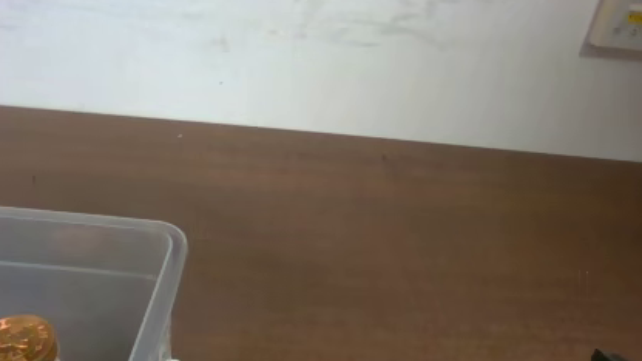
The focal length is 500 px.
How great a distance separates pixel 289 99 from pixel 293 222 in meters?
0.210

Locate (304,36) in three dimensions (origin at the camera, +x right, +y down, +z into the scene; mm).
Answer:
(-19, -163, 575)

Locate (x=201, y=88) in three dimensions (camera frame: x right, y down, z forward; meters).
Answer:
(-0.143, -0.109, 0.599)

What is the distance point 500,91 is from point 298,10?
259 millimetres

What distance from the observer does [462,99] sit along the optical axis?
617 millimetres

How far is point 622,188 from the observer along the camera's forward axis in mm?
594

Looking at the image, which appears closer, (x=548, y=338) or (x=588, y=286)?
(x=548, y=338)

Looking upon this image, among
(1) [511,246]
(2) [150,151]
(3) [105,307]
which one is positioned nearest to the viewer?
(3) [105,307]

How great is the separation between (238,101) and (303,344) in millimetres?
359

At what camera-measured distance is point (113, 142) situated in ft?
1.785

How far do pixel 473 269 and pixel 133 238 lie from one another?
0.938 feet

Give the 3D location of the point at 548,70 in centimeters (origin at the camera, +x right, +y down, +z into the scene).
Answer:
(26.7, -12.9, 60.3)

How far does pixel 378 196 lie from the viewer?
51.0cm

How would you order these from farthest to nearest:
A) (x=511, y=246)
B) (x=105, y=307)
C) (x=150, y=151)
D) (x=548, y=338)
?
(x=150, y=151)
(x=511, y=246)
(x=548, y=338)
(x=105, y=307)

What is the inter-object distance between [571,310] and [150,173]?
0.397 meters

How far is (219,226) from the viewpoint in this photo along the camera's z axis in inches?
17.06

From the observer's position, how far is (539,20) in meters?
0.575

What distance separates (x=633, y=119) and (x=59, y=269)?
65.9cm

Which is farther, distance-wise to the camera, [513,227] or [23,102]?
[23,102]

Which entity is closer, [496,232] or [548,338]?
[548,338]

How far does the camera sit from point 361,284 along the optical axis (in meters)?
0.388

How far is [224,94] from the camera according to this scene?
603 mm

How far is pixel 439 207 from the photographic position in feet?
1.660
